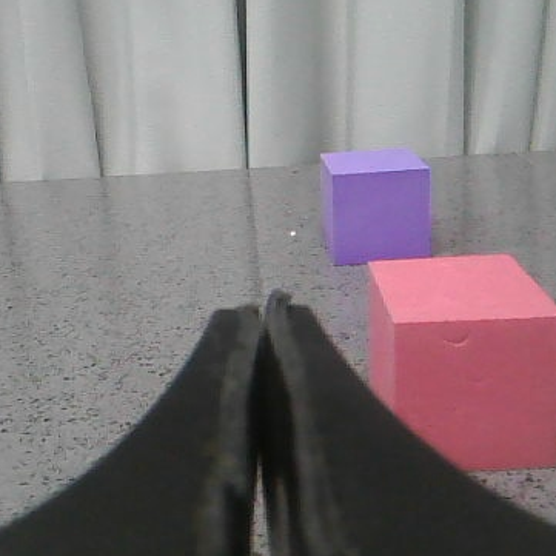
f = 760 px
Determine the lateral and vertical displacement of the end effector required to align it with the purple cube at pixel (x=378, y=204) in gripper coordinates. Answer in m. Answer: 0.078 m to the right, 0.103 m down
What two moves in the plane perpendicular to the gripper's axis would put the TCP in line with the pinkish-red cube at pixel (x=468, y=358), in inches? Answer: 3.0 in to the right, 3.1 in down
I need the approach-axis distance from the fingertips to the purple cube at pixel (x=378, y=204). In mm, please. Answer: about 335 mm
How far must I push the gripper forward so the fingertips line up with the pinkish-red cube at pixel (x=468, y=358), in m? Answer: about 0.130 m
